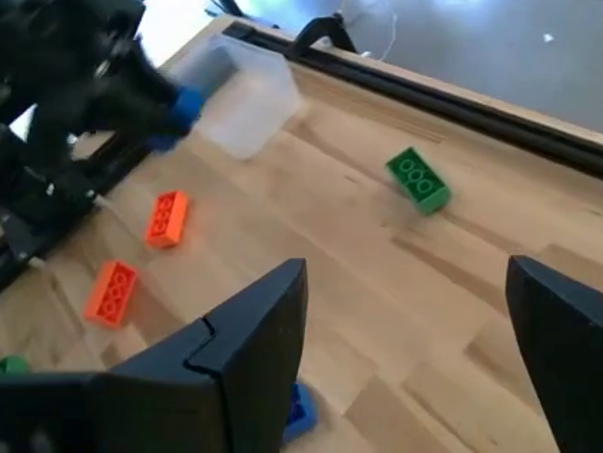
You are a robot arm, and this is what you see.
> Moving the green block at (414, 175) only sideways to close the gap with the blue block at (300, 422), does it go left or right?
left
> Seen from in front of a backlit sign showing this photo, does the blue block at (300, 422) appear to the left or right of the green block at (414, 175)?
left
